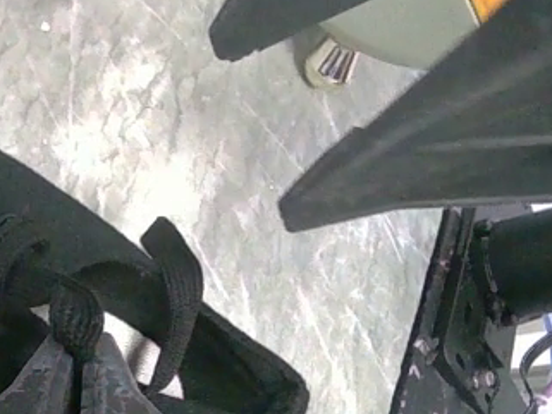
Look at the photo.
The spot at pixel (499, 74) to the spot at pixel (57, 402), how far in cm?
10.3

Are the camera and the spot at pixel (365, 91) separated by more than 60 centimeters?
No.

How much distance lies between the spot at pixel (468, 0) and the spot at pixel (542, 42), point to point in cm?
21.3

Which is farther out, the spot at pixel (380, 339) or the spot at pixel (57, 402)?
spot at pixel (380, 339)

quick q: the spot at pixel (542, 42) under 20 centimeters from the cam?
Yes.

